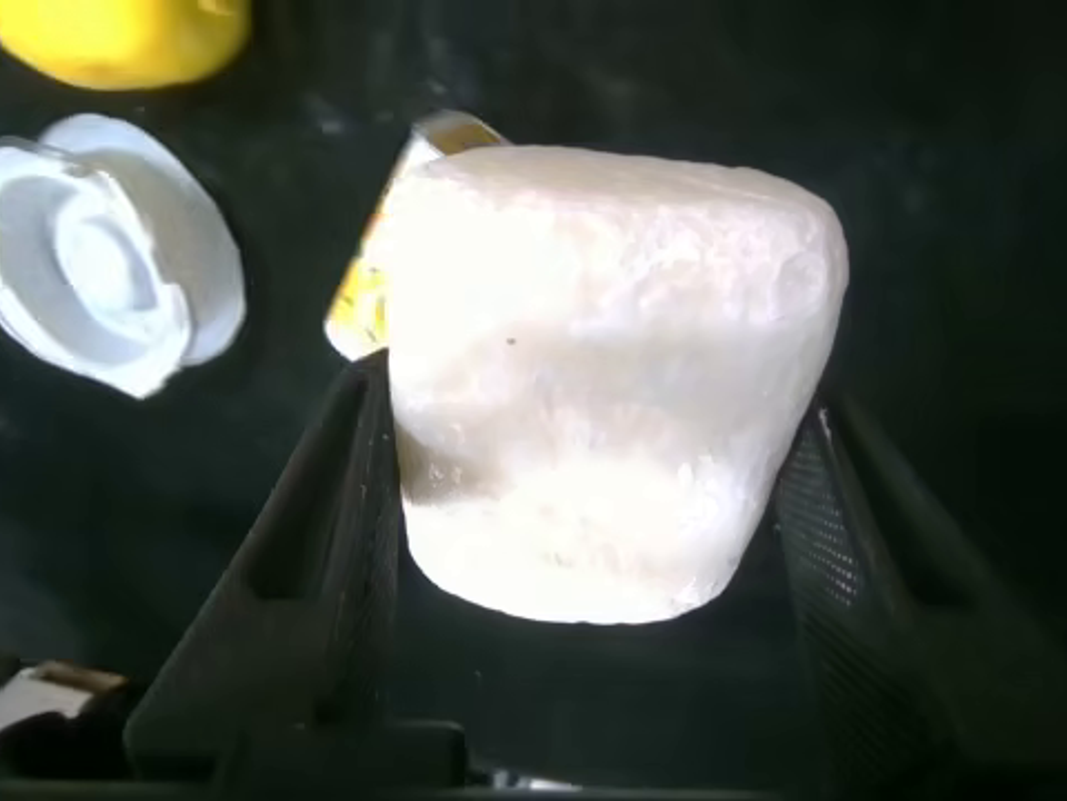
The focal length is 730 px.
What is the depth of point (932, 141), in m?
0.190
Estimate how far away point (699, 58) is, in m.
0.198
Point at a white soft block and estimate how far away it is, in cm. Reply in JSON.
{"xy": [616, 285], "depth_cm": 9.5}
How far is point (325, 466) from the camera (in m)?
0.106
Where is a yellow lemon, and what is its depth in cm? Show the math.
Position in the image: (103, 43)
Endpoints: (1, 44), (241, 44)
Apparent size = 241 − 1 = 240 px
True size ≈ 7.0 cm
Distance from the camera = focal length × true size / apparent size = 730 × 7.0 / 240 = 21.3 cm
